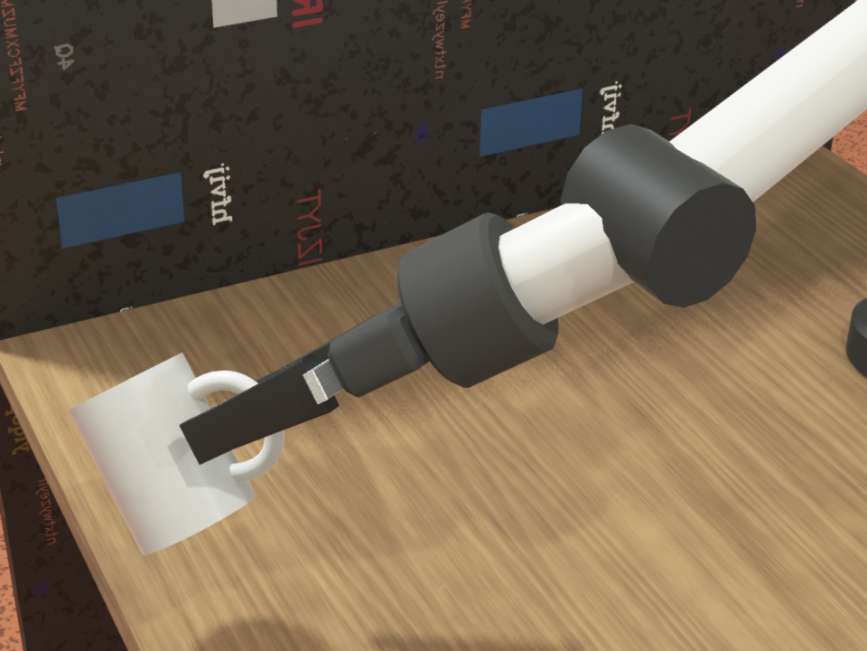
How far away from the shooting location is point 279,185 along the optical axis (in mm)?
1181

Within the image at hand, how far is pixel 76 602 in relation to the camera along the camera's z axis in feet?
4.236

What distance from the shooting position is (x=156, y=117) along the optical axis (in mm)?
1109

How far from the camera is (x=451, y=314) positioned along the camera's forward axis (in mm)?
750

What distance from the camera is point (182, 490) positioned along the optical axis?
819 mm

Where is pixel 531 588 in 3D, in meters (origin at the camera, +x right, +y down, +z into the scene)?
(0.056, 0.149, 0.940)

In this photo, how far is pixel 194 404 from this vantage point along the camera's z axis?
0.834m

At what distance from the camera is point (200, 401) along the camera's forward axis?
0.839 meters

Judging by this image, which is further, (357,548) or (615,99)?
(615,99)

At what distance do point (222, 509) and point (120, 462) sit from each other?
56mm

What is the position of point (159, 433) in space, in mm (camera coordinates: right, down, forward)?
(-136, 54, 818)

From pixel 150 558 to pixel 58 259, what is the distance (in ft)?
0.876

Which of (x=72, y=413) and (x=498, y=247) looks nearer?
(x=498, y=247)

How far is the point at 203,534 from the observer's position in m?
0.974

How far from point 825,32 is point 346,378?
11.58 inches

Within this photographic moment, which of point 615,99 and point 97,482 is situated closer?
point 97,482

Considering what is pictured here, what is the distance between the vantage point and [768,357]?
1.138 m

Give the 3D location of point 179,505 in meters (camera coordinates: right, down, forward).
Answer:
(-0.126, 0.089, 0.819)

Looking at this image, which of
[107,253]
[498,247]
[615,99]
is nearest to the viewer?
[498,247]

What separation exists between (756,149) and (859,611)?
30.9 centimetres

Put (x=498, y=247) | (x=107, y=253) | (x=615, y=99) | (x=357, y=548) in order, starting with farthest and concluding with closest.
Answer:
1. (x=615, y=99)
2. (x=107, y=253)
3. (x=357, y=548)
4. (x=498, y=247)

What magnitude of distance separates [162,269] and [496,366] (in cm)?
46.6

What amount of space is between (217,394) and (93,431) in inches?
10.59
